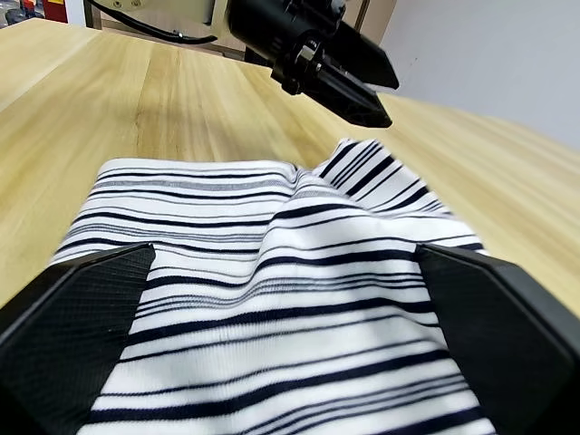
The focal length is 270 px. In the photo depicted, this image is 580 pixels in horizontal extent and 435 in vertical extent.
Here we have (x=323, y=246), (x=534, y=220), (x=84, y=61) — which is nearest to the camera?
(x=323, y=246)

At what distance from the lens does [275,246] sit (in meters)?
0.115

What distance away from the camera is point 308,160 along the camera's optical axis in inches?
9.60

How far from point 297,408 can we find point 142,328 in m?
0.052

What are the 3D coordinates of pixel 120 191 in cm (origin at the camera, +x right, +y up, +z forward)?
(-8.7, 2.1, 14.1)

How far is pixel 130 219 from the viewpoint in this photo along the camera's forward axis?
128 mm

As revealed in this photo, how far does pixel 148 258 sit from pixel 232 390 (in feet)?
0.170

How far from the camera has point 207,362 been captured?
82mm

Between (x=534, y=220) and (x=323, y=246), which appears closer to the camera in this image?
(x=323, y=246)

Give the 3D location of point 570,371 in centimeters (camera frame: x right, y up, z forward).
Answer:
(4.7, -2.3, 4.5)

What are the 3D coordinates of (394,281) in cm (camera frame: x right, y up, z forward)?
(3.8, -1.7, 10.0)

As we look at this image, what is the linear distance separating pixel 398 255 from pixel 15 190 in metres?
0.178

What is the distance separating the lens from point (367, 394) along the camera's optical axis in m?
0.083

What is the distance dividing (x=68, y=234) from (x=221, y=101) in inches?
10.21

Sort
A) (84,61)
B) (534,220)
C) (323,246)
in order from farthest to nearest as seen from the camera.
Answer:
(84,61) > (534,220) > (323,246)

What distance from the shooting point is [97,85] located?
0.895 ft

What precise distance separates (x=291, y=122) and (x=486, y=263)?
0.291 meters

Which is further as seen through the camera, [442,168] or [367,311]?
[442,168]

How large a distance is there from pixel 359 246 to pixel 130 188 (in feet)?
0.397

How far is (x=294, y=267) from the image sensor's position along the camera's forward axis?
0.346 feet

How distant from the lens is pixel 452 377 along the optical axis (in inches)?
3.38

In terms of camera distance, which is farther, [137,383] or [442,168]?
[442,168]

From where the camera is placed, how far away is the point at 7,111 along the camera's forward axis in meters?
0.196
